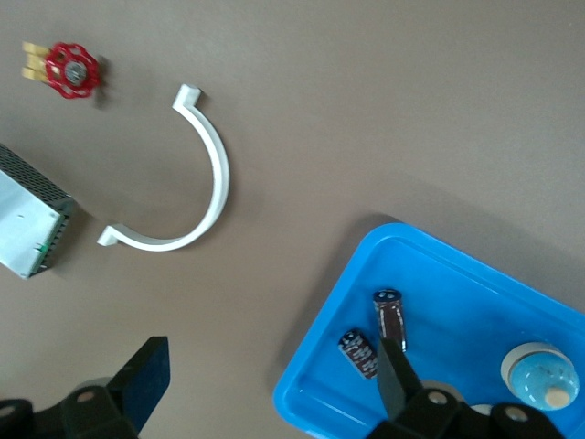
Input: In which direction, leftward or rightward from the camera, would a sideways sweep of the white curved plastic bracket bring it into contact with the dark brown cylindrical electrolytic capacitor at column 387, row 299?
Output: rightward
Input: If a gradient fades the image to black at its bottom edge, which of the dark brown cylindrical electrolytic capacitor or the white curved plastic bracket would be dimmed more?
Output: the dark brown cylindrical electrolytic capacitor
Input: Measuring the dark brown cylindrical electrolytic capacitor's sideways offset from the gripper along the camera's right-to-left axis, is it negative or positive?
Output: negative
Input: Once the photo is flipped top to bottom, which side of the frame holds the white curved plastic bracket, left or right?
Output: left
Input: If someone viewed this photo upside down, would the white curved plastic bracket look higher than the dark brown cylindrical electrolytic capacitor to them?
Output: no
